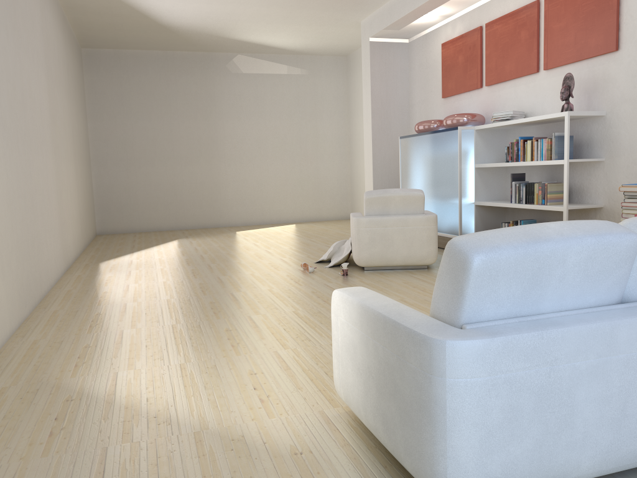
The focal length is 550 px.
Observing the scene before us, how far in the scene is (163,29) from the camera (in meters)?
9.41

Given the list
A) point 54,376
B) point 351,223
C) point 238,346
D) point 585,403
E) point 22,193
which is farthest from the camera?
point 351,223

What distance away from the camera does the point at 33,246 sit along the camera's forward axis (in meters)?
4.81

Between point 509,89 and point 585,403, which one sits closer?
point 585,403

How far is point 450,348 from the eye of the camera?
5.03ft

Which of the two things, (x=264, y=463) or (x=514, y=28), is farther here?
(x=514, y=28)

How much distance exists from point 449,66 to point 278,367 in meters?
6.35

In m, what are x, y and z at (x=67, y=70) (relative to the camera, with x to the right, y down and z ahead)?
(-3.68, -2.47, 8.09)

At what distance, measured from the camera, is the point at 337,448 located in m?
2.10

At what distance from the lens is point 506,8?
22.3 ft

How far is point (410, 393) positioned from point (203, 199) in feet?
33.6

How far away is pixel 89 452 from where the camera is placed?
7.01 ft

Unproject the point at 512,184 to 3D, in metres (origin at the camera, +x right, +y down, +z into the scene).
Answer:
(2.21, -0.62, 6.28)

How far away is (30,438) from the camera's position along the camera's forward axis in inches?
89.6

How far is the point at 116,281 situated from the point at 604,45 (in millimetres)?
5448

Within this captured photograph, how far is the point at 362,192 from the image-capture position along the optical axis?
1172 cm

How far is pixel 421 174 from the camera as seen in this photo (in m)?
7.76

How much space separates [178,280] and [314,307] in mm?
1987

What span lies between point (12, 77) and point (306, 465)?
4038mm

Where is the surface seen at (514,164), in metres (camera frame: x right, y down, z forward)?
(2.18, -0.83, 6.15)

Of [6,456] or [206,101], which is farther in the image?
[206,101]

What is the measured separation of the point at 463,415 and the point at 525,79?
5.91 m

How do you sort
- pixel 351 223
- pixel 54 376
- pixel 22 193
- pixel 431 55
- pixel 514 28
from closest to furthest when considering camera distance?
pixel 54 376 → pixel 22 193 → pixel 351 223 → pixel 514 28 → pixel 431 55
